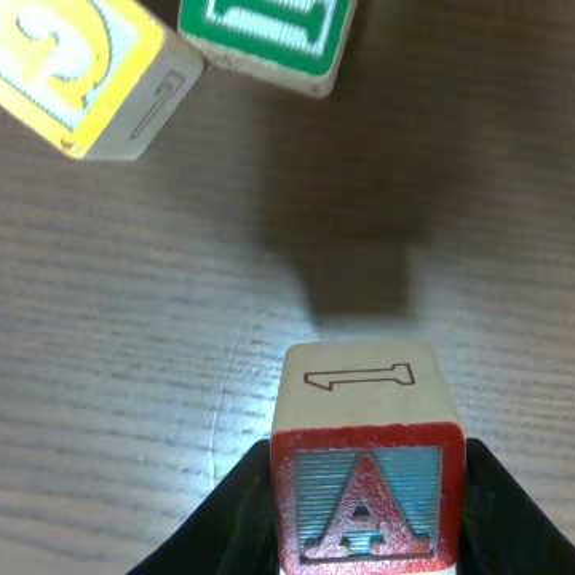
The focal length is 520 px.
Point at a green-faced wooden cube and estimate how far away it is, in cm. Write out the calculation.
Location: (270, 39)
Edge pixels: (200, 48), (342, 48)
Size in pixels = 342 - 200 = 142 px
Physical size: about 2.7 cm
Distance = focal length * physical size / size in pixels = 520 * 2.7 / 142 = 9.9 cm
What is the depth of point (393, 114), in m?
0.13
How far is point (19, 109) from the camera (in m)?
0.10
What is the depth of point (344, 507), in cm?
7.6
